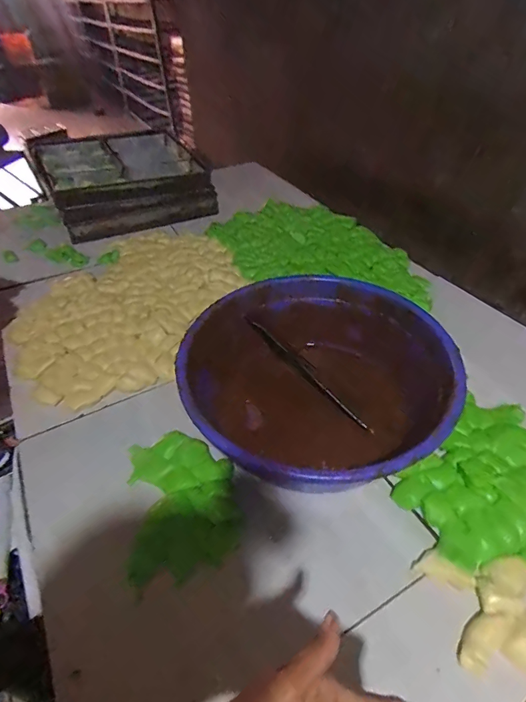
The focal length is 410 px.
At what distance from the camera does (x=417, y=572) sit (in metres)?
0.54

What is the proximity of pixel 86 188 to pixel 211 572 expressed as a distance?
3.543ft

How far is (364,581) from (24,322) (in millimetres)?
854

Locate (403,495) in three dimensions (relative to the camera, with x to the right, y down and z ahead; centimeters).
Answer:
(20.8, 21.5, 61.1)

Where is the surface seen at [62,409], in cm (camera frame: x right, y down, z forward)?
(-37.0, 10.9, 75.9)

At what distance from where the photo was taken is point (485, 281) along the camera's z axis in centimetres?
130.9

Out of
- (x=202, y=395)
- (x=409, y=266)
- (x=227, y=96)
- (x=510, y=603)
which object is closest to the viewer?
(x=510, y=603)

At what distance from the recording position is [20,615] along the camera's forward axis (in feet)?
2.19

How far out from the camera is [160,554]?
57.7 cm

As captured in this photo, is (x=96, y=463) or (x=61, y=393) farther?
(x=96, y=463)

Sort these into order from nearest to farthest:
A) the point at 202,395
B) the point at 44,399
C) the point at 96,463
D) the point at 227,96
the point at 202,395 → the point at 44,399 → the point at 96,463 → the point at 227,96

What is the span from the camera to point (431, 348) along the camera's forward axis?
27.56 inches

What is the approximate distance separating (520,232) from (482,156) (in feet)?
0.80

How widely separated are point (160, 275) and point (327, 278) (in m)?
0.47

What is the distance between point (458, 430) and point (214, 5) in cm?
126.6

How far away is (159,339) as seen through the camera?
85.3 centimetres

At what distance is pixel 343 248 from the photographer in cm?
114.2

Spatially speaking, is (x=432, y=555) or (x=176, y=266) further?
(x=176, y=266)

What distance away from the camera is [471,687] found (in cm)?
45.3

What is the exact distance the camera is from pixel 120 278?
1.04m

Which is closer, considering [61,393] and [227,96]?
[61,393]

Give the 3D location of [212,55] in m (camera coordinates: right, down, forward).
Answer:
(-0.159, -0.936, 1.304)

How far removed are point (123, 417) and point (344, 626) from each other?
53.8cm
